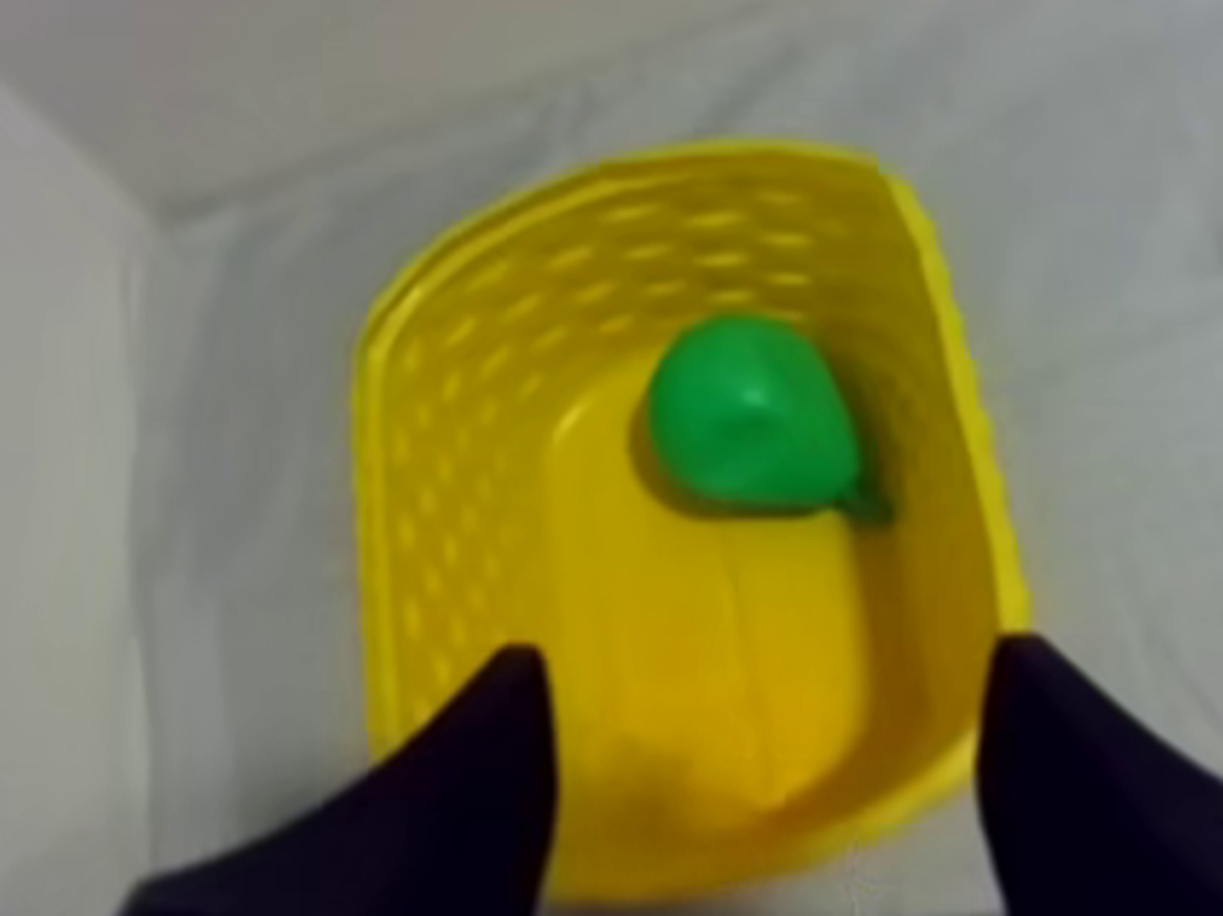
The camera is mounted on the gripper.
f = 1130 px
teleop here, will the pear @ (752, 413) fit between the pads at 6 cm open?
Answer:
no
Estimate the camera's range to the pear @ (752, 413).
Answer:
398 mm
